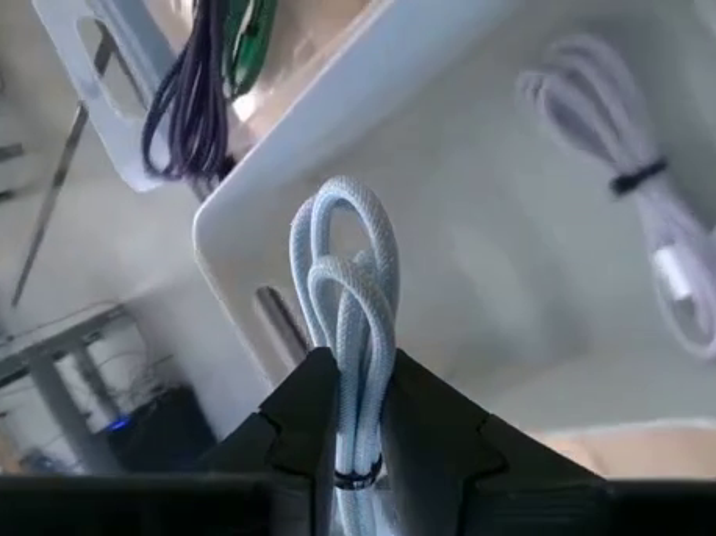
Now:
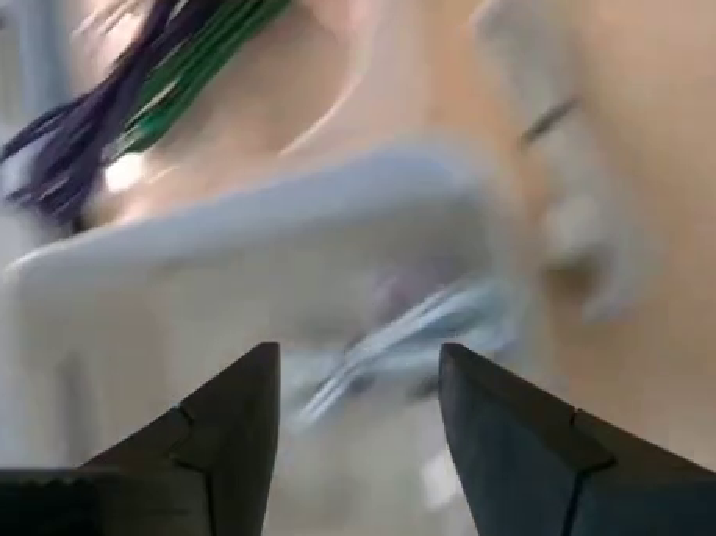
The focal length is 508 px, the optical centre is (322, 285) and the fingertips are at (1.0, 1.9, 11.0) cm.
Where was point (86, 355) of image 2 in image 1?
[273, 281]
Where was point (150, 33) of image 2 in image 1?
out of view
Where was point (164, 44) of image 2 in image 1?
out of view
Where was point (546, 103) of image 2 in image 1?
out of view
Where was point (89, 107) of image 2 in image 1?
[190, 60]
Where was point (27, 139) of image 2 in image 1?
[157, 117]
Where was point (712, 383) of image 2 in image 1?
out of view
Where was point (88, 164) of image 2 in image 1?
[212, 111]
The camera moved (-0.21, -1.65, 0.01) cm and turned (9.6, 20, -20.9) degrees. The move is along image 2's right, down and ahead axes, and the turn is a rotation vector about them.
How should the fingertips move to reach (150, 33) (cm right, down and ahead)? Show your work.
Match in image 1: out of view, so can't triangulate
Depth by eye ≈ 21.3 cm
Right of the camera ≈ -7.3 cm
Down from the camera ≈ -10.7 cm
Offset = (right, down, depth) - fingertips = (-7.3, -10.7, 21.3) - (1.0, 1.9, 11.0) = (-8.3, -12.6, 10.3) cm
If I closed now, would that point be between the fingertips? no
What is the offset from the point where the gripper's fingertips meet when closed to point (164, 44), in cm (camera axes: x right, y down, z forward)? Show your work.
Match in image 1: out of view, so can't triangulate
Depth by eye ≈ 21.8 cm
Right of the camera ≈ -6.8 cm
Down from the camera ≈ -10.5 cm
Offset = (right, down, depth) - fingertips = (-6.8, -10.5, 21.8) - (1.0, 1.9, 11.0) = (-7.8, -12.4, 10.8) cm
If I closed now, would that point be between the fingertips? no
